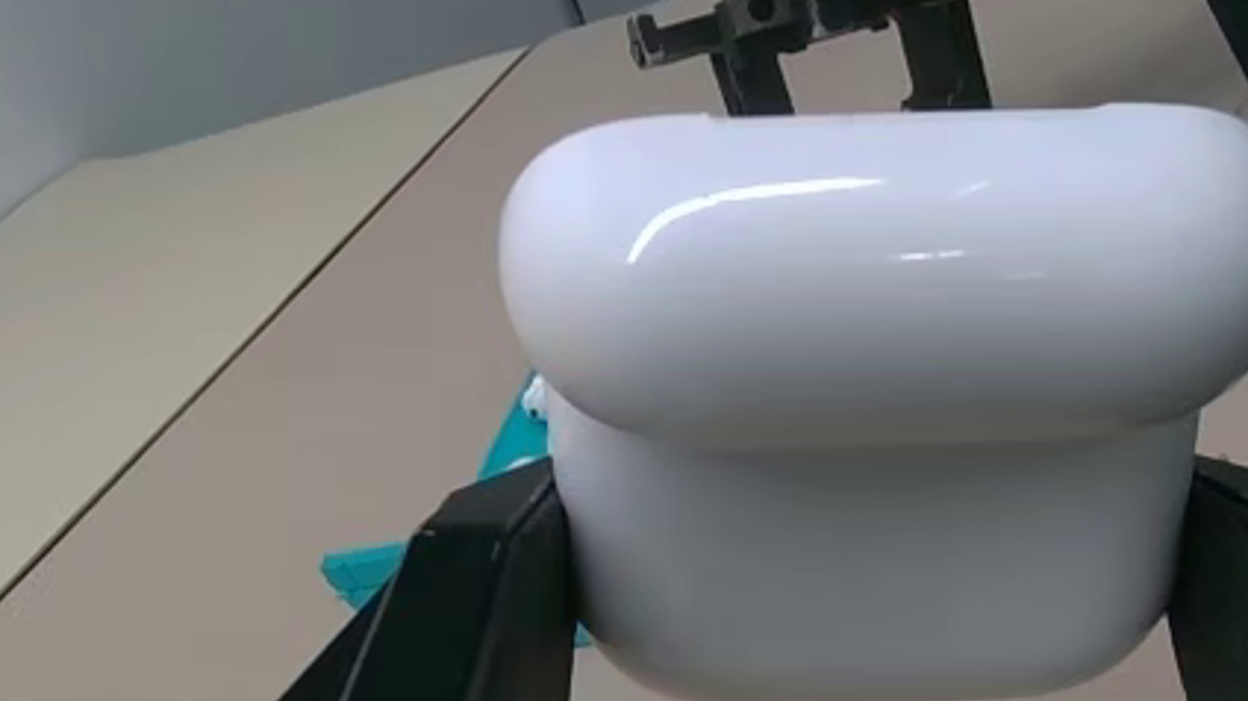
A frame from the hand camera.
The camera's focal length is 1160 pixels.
Input: Can you tell whether the white case @ 902,416 is broader than 20 mm? Write 1 for yes and 0 for no.
Output: 1
